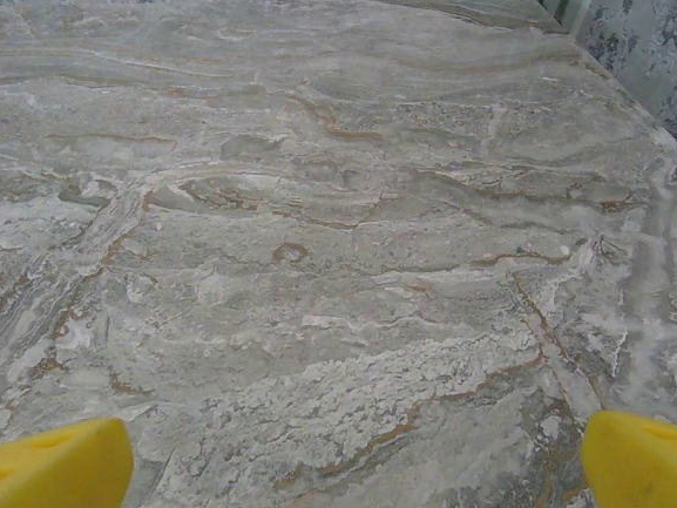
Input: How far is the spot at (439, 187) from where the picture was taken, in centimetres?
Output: approximately 23.1 centimetres
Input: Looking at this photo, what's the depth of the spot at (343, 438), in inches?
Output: approximately 5.9 inches
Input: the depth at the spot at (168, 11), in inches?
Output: approximately 13.8 inches
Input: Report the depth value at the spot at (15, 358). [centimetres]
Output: approximately 16.5 centimetres
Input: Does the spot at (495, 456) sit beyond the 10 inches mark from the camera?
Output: no
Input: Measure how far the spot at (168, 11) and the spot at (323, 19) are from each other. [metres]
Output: approximately 0.117 metres
